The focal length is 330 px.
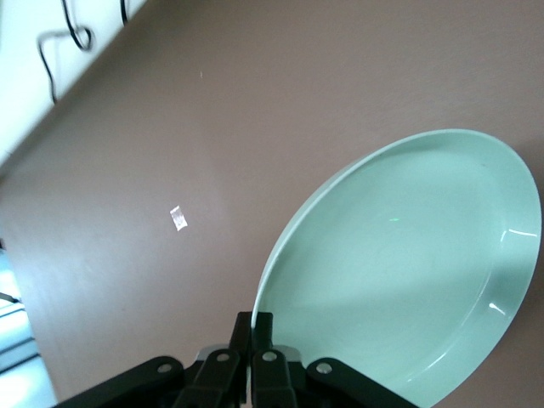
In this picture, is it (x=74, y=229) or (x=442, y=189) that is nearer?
(x=442, y=189)

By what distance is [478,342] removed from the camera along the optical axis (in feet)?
0.662

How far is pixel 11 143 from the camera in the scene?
72.0 cm

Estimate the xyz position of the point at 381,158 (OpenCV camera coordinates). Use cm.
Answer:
(4.8, -2.2, 14.7)

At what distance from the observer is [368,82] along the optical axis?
11.57 inches

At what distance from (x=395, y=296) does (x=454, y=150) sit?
85 millimetres

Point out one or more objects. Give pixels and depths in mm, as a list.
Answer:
- green plate [408,272]: 183 mm

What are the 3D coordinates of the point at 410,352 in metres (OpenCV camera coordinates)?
(0.084, 0.090, 0.204)

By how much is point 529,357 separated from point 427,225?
0.626 ft

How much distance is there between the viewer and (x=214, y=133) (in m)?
0.402

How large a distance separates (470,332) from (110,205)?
0.539 meters

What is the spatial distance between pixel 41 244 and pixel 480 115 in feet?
2.826

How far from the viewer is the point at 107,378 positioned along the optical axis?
2.244 feet

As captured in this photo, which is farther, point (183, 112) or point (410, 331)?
point (183, 112)

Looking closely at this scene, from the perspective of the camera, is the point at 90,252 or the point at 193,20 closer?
the point at 193,20

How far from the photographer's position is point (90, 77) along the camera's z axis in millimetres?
523

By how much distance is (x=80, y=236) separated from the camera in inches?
25.09

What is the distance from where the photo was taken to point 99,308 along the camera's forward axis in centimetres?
65.1
